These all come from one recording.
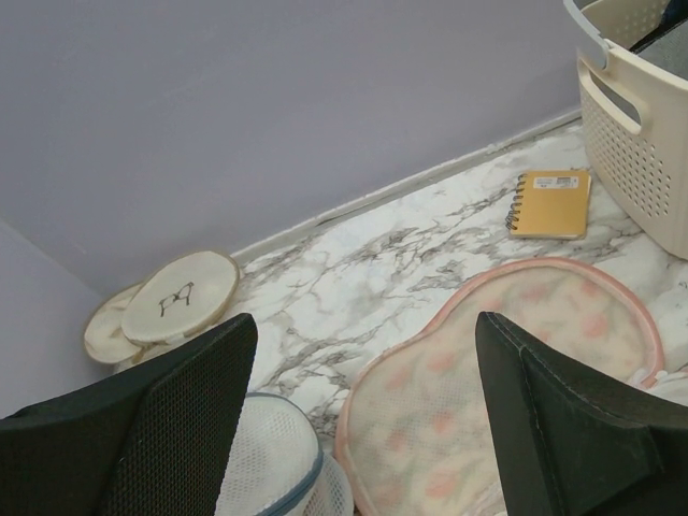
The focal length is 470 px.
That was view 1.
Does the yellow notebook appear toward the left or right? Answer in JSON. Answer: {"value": "right"}
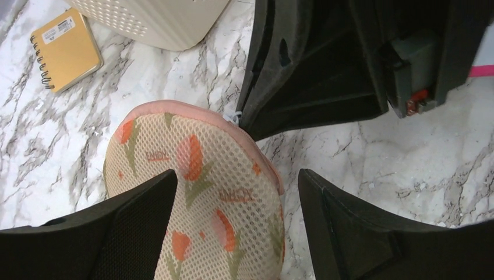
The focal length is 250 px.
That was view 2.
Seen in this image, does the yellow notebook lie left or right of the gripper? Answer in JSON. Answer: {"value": "left"}
